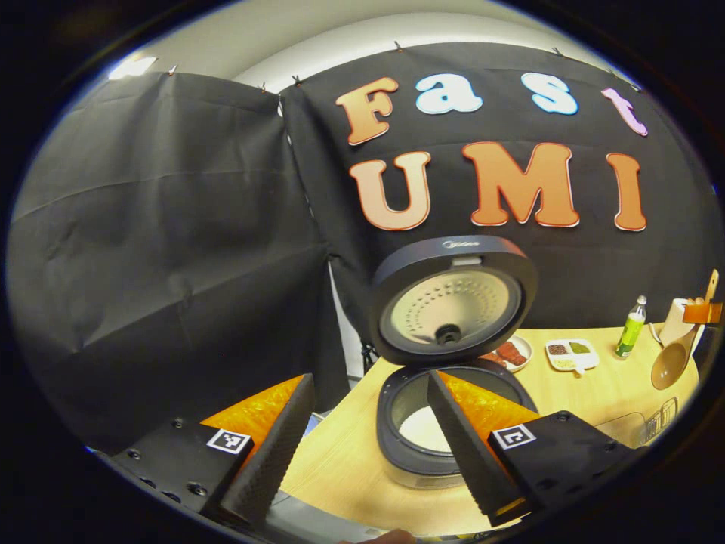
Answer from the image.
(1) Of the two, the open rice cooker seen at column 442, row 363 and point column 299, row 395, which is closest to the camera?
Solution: point column 299, row 395
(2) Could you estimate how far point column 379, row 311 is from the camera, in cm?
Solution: 30 cm
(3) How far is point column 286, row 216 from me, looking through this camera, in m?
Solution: 0.91 m
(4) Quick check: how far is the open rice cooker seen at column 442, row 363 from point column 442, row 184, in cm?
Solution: 62 cm
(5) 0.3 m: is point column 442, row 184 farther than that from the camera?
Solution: yep
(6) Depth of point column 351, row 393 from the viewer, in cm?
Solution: 55 cm
